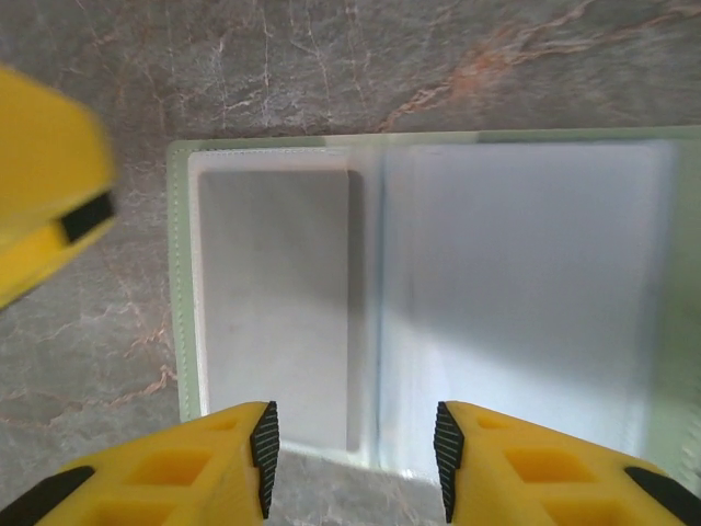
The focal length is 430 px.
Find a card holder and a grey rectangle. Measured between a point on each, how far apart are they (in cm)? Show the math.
Card holder: at (493, 285), depth ≈ 11.2 cm
Grey rectangle: at (274, 296), depth ≈ 14.0 cm
Gap in the image plane ≈ 6.3 cm
Depth gap = 14.0 - 11.2 = 2.8 cm
Distance = √(gap in the image plane² + depth gap²) = √(6.3² + 2.8²) = 6.9 cm
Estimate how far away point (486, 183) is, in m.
0.111
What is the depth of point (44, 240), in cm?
10.4
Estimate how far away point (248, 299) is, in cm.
14.4
